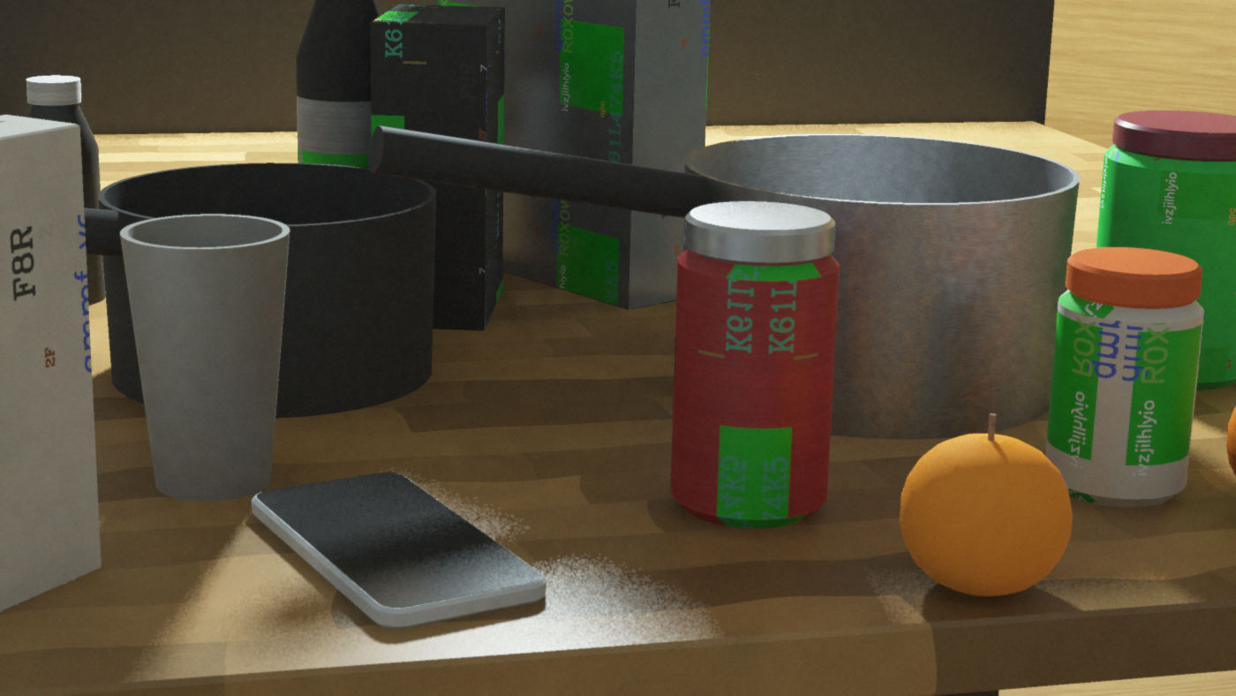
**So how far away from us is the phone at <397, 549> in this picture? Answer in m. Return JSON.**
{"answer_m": 0.778}

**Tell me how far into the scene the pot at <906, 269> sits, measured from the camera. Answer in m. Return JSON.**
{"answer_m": 0.931}

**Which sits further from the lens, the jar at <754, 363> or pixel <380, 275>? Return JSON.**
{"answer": "pixel <380, 275>"}

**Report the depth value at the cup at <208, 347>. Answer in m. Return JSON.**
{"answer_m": 0.826}

